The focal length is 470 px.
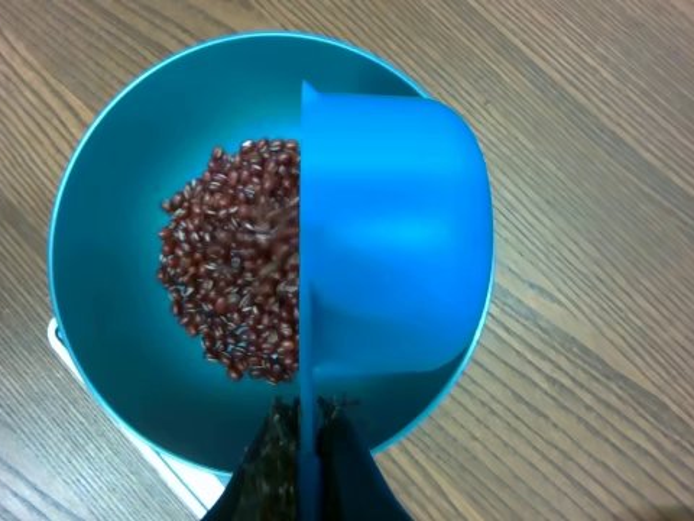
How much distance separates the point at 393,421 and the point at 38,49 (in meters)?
0.303

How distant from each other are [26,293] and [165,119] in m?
0.157

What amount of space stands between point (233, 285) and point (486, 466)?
0.177 m

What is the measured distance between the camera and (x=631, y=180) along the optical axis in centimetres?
28.4

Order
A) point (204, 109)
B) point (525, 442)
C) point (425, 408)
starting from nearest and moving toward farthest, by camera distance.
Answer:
point (425, 408), point (204, 109), point (525, 442)

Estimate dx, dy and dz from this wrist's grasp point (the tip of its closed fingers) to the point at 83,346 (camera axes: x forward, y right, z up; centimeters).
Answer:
(8.0, -9.6, 0.1)

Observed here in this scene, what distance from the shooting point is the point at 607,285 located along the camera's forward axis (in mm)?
279

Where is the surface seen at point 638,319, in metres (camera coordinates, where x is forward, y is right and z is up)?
(0.279, 0.167, -0.034)

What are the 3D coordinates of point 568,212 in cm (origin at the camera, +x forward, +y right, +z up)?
(28.1, 13.0, 2.8)

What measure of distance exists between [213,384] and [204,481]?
7.0cm

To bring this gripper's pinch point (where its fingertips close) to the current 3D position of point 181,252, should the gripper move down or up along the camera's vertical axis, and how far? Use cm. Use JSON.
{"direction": "up", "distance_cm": 3.8}

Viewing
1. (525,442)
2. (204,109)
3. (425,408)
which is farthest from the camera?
(525,442)

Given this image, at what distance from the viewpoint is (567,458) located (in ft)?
0.894

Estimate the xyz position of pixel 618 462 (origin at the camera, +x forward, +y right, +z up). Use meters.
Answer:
(0.273, 0.153, -0.114)

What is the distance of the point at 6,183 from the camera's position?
27.4 centimetres

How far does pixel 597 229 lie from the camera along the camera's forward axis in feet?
0.923

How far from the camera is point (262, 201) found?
0.221 m

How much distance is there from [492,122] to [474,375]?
0.490 feet

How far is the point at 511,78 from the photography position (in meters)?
0.286

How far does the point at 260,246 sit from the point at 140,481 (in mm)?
164

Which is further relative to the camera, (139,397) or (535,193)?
(535,193)

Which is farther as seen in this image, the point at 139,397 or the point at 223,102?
the point at 223,102

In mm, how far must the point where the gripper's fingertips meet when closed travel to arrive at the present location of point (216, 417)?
123

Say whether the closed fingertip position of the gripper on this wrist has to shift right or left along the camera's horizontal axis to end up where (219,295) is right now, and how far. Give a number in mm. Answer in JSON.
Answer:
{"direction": "left", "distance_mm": 56}

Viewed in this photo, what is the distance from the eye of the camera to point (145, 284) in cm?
22.3

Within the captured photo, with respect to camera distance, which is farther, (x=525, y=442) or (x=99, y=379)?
(x=525, y=442)

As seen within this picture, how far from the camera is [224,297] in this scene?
223 mm
